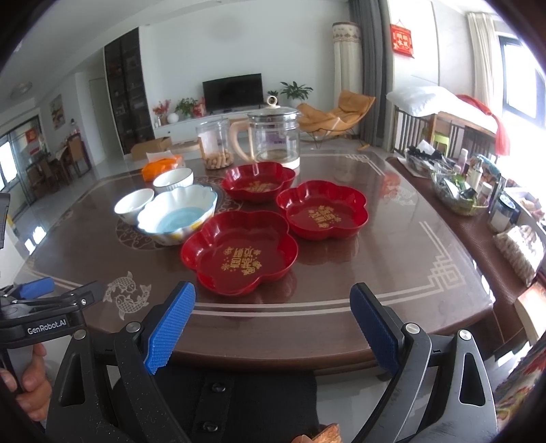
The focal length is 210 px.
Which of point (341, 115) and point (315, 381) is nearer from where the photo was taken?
point (315, 381)

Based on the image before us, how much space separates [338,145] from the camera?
2.264 m

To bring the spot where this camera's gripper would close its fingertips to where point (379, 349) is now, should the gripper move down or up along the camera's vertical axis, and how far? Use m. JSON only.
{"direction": "down", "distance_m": 0.017}

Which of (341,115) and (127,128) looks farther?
(127,128)

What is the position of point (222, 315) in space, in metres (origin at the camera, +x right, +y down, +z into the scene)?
(-0.064, 0.120, 0.260)

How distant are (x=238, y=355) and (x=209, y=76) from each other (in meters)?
3.272

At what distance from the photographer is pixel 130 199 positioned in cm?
45.2

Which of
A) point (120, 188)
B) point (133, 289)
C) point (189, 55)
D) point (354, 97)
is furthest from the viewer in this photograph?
point (189, 55)

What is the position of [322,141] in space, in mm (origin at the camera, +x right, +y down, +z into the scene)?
(582, -937, 2177)

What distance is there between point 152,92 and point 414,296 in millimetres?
3672

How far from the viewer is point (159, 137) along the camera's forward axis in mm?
2777

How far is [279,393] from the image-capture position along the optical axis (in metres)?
0.190

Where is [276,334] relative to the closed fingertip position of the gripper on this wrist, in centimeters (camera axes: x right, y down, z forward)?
(0.6, 9.7, 10.5)

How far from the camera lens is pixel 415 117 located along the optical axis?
4.112 feet

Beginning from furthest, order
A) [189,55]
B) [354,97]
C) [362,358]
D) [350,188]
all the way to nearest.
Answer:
[189,55], [354,97], [350,188], [362,358]

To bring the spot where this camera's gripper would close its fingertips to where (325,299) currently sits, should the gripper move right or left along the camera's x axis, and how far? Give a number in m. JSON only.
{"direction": "right", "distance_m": 0.074}

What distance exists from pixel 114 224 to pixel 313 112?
214.2cm

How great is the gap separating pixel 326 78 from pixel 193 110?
1970 millimetres

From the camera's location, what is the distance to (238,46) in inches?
83.07

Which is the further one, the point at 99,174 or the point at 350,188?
the point at 99,174

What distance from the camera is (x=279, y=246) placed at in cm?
33.9

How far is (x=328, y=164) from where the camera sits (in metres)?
0.624

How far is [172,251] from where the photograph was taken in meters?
0.363

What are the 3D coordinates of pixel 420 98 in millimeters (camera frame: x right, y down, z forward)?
(1224, -1035, 1148)

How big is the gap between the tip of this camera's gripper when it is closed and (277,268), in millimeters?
183

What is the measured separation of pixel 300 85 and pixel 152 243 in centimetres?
294.6

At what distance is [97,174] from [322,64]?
4.060m
